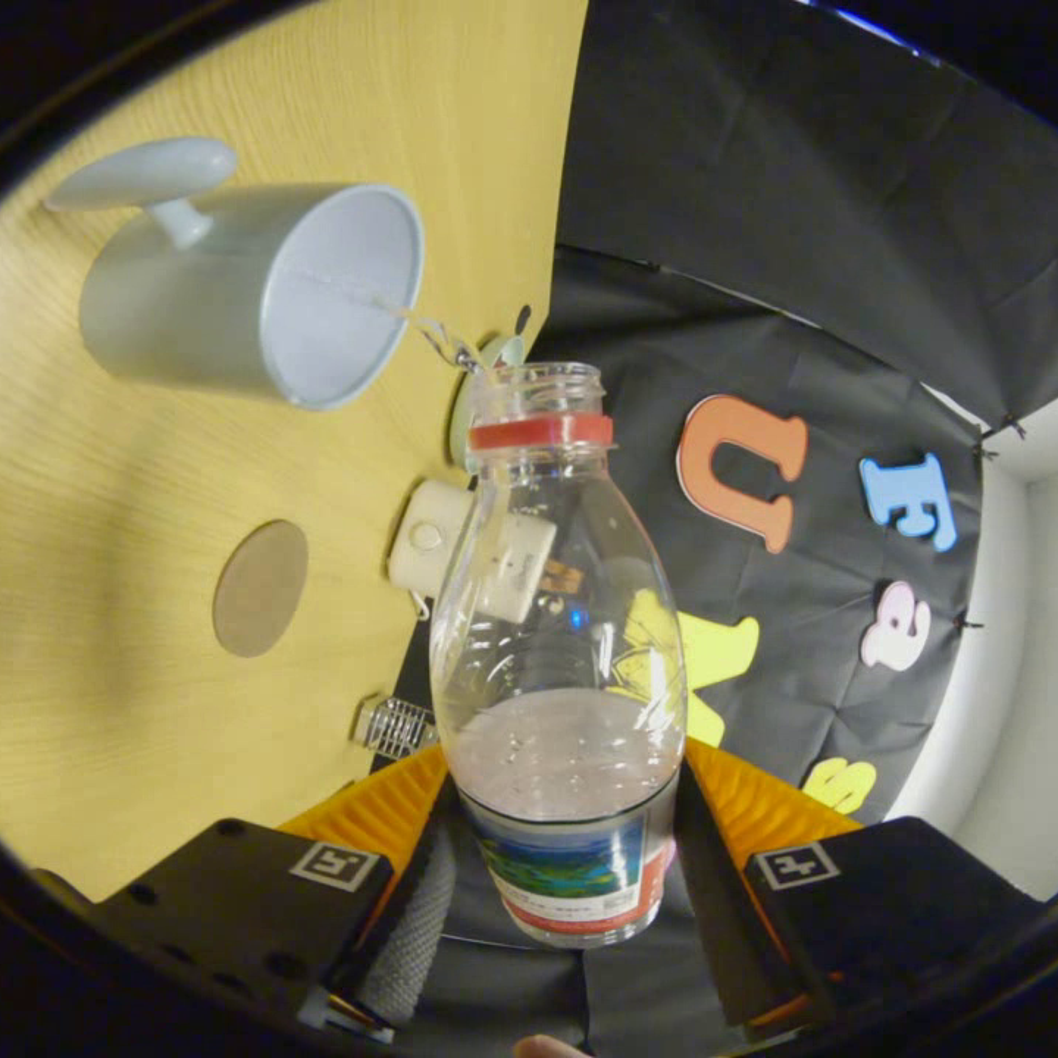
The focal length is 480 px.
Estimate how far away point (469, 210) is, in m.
0.40
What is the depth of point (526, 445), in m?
0.09
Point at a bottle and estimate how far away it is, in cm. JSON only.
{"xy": [557, 659], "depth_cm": 9.2}
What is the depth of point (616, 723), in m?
0.09
